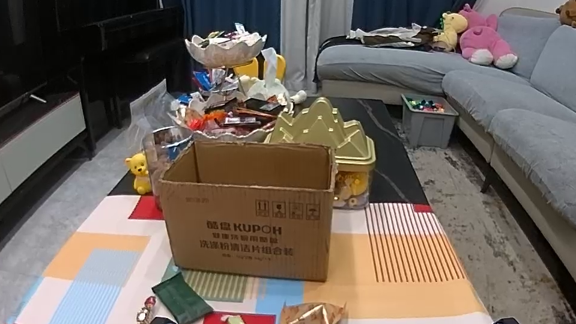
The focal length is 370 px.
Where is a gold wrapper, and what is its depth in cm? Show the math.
Pixel: (314, 320)
Opposite edges: (280, 320), (340, 320)
Apparent size = 340 - 280 = 60 px
True size ≈ 7.6 cm
Distance from the camera = focal length * true size / apparent size = 370 * 7.6 / 60 = 46.9 cm
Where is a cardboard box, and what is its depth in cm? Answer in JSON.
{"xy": [250, 209], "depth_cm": 46.0}
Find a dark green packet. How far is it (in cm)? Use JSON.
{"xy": [177, 296], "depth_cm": 47.7}
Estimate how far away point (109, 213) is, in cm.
64.3
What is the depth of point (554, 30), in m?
1.844
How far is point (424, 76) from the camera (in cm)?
203.1
